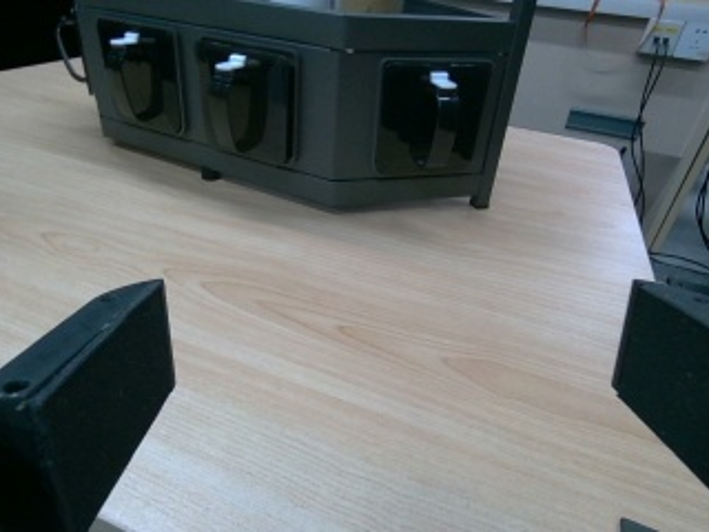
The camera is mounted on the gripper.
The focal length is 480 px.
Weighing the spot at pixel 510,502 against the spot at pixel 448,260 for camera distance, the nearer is the spot at pixel 510,502.
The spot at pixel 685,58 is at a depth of 127 centimeters.
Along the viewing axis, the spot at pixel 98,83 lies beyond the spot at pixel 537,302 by 13 centimeters.
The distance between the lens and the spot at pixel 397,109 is 31 centimeters.
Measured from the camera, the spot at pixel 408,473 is 18 centimeters away.
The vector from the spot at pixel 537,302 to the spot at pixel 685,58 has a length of 138 centimeters.
